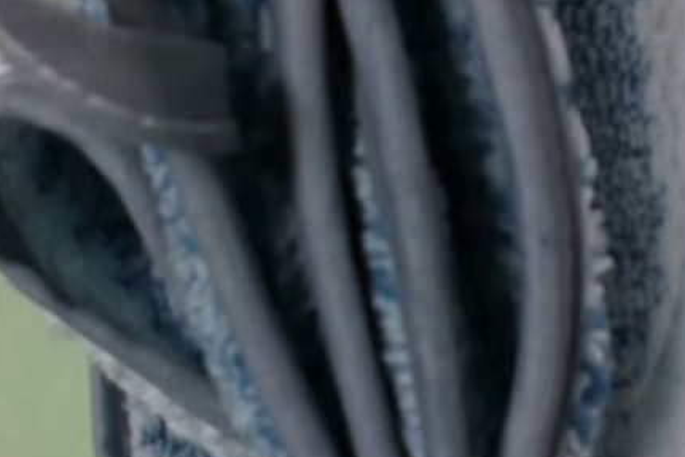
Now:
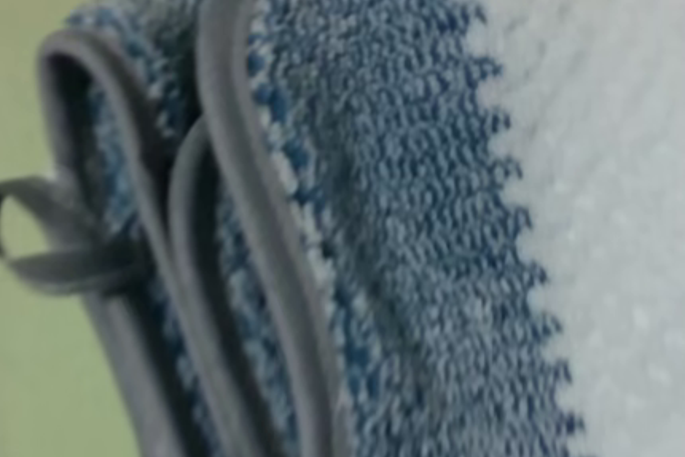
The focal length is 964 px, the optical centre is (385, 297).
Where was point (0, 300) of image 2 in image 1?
out of view
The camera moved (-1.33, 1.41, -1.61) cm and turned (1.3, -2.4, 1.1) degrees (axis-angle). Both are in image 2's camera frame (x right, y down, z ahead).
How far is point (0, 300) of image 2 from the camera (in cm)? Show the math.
Same point in image 1: out of view, so can't triangulate
Depth by eye ~ 23.8 cm
